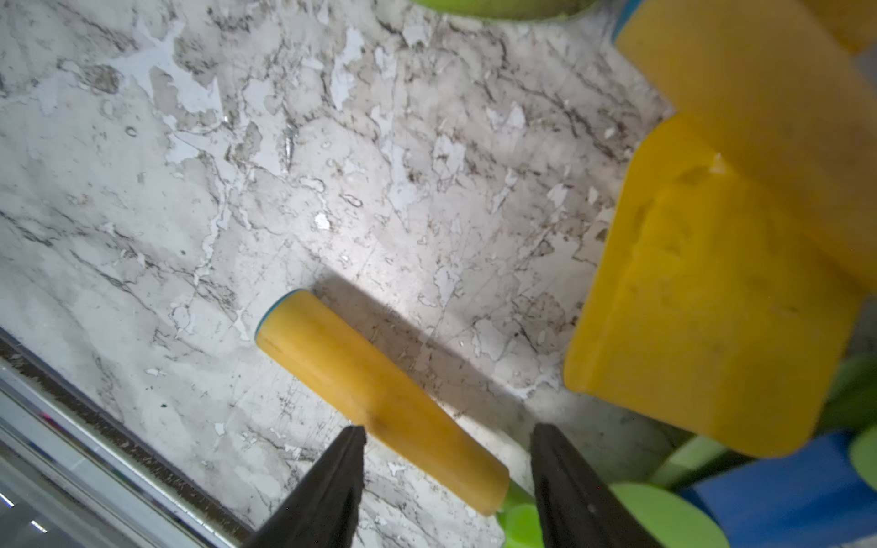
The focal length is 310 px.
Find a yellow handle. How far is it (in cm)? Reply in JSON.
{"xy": [303, 335], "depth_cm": 10.8}
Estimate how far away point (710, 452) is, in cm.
10.4
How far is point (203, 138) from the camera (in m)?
0.118
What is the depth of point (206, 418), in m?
0.159
